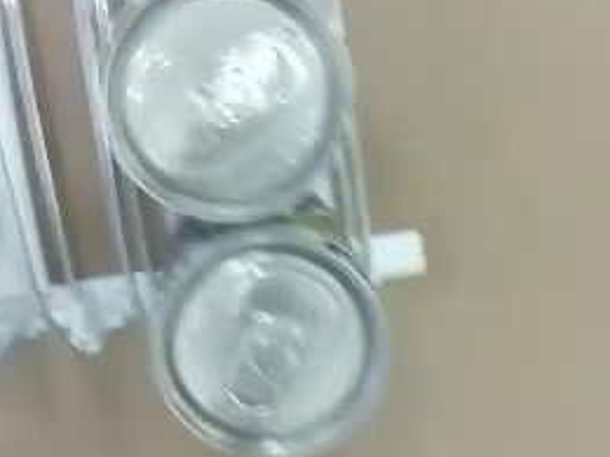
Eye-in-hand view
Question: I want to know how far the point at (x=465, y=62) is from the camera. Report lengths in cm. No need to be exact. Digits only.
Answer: 33

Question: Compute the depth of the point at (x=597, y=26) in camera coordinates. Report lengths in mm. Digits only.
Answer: 332

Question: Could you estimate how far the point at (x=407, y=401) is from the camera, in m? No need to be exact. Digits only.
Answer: 0.36

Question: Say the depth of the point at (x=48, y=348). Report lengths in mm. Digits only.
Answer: 339

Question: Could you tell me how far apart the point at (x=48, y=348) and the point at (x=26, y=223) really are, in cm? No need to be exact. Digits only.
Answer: 5

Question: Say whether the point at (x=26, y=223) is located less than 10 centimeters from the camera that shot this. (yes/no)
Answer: No.

